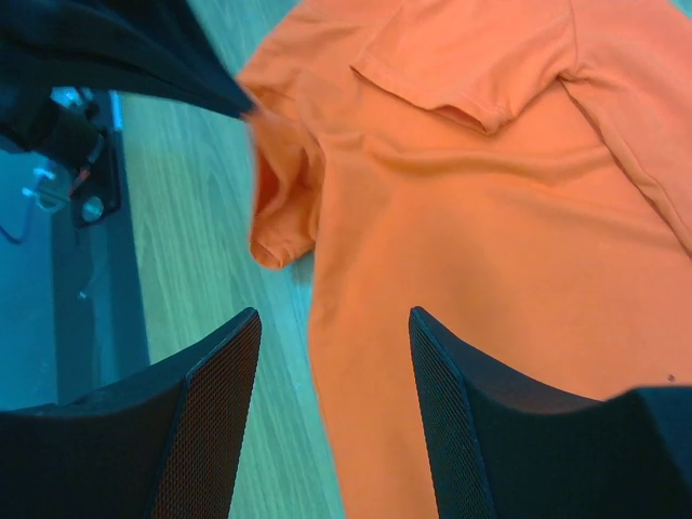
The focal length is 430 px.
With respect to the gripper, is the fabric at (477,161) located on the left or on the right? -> right
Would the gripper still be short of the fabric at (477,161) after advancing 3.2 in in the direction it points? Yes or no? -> Yes.
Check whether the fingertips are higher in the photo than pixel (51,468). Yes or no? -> Yes.
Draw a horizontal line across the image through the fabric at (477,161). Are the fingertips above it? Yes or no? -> No.
